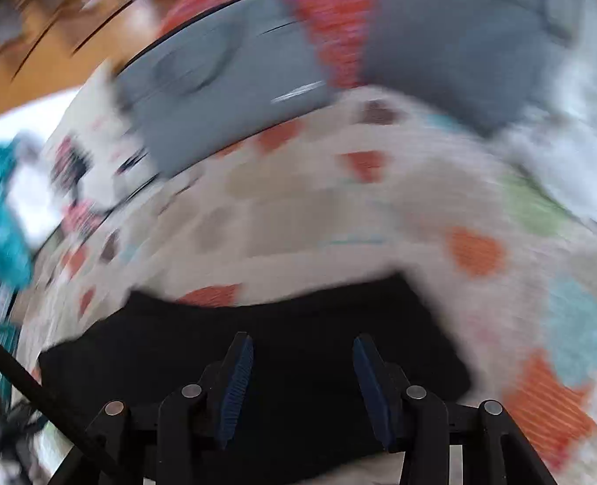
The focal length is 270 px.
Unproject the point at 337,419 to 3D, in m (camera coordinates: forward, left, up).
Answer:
(0.162, -0.028, -0.126)

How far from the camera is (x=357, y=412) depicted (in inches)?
6.27

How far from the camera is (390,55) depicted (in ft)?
1.161

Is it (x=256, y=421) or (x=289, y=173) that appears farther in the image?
(x=289, y=173)

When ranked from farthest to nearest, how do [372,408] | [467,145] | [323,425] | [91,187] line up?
[91,187] → [467,145] → [323,425] → [372,408]

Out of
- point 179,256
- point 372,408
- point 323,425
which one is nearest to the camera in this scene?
point 372,408

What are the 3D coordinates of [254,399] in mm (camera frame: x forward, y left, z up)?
(192, 36, -128)

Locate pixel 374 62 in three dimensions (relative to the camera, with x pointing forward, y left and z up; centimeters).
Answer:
(40.4, -13.7, 33.8)

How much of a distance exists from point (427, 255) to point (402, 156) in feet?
0.492

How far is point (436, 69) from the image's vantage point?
0.907 ft

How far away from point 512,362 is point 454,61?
0.345m

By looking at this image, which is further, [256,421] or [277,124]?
[277,124]

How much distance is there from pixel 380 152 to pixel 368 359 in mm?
291

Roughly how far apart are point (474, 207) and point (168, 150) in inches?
20.78

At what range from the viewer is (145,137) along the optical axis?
1.527ft

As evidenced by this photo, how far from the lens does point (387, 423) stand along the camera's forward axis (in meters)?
0.068

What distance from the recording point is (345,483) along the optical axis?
0.453 feet

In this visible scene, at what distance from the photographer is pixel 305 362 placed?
197 mm

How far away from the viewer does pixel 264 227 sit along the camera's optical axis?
317 millimetres

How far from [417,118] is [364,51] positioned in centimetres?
21.8

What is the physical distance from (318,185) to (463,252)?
7.44 inches

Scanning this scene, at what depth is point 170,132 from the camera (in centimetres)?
46.3

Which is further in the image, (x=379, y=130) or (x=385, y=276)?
(x=379, y=130)
